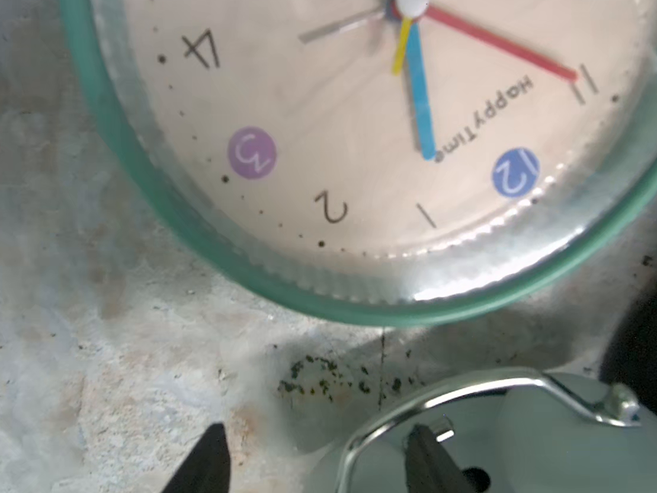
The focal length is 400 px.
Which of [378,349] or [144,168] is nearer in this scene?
[144,168]

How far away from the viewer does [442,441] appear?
0.117 meters

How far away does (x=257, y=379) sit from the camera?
13.9cm

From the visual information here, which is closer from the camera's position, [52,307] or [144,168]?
[144,168]

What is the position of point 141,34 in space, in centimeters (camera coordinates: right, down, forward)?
(-3.7, -3.9, 7.4)

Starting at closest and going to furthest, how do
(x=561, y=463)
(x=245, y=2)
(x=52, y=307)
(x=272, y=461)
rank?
(x=245, y=2) < (x=561, y=463) < (x=52, y=307) < (x=272, y=461)

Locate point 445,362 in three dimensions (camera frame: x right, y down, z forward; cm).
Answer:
(3.9, 3.7, 14.1)

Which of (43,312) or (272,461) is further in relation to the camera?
(272,461)

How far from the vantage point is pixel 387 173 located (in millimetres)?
88

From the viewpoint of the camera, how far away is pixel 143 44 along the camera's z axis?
0.075 metres

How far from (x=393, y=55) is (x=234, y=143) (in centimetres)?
3.7

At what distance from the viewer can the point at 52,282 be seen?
0.401 feet

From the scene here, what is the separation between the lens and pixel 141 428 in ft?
0.470

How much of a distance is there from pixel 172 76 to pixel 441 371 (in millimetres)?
119

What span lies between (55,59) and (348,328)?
0.368 feet

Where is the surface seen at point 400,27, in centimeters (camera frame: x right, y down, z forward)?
(1.4, -4.1, 7.7)

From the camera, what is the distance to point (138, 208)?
116mm

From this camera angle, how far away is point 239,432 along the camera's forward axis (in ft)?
0.479

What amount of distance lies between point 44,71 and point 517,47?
0.117 meters

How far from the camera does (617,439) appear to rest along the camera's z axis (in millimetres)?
102

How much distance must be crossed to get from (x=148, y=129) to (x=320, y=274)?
0.047 m

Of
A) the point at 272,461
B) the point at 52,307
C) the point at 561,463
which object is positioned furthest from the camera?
the point at 272,461

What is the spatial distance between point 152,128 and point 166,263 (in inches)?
2.11
